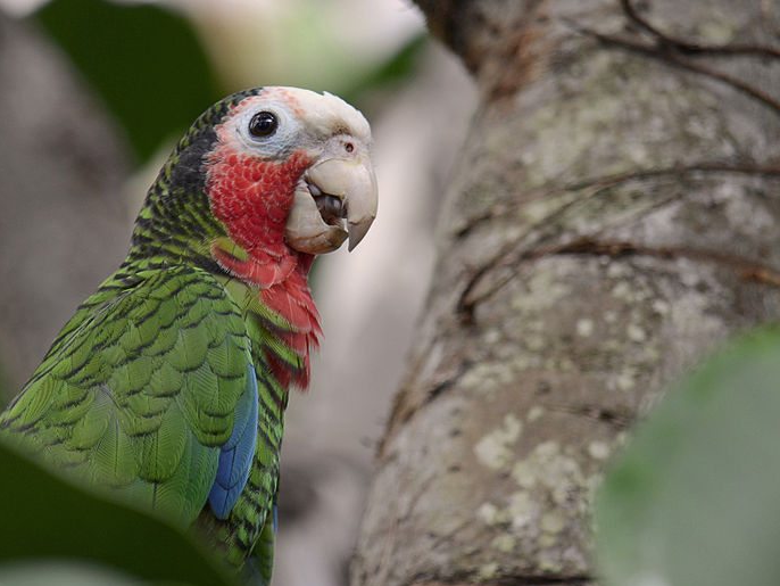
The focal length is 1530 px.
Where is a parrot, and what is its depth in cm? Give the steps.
Position in the image: (207, 323)
Edges: (139, 501), (303, 91)
Span in the image = √((303 − 139)² + (501 − 91)²) = 442 px
Real span ≈ 13.5 cm
Depth = focal length × real span / span in the image = 1530 × 13.5 / 442 = 46.7 cm
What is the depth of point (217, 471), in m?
0.44
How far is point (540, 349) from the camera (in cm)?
43.1
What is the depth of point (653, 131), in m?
0.46
